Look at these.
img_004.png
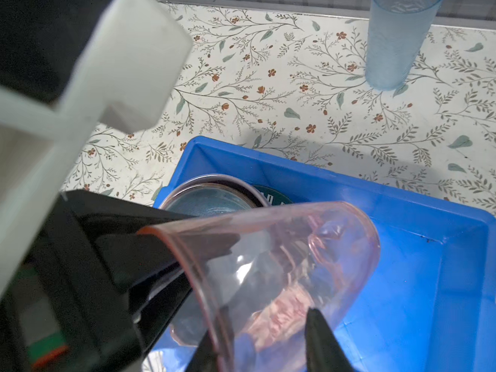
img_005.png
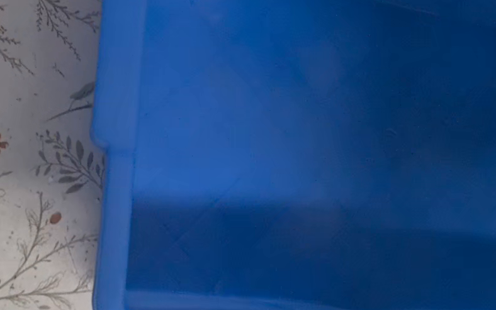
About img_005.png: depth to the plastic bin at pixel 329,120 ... 33.0 cm
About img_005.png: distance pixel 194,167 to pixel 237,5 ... 11.5 cm
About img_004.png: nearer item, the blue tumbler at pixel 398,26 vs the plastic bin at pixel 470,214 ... the plastic bin
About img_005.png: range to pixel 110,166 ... 16.7 cm
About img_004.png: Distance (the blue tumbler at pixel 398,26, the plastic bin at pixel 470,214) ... 21.8 cm
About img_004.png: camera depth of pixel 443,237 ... 28.6 cm
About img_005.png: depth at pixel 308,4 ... 34.4 cm
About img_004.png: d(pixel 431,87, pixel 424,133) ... 8.1 cm
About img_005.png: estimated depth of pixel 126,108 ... 17.5 cm
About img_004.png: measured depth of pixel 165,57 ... 6.2 cm
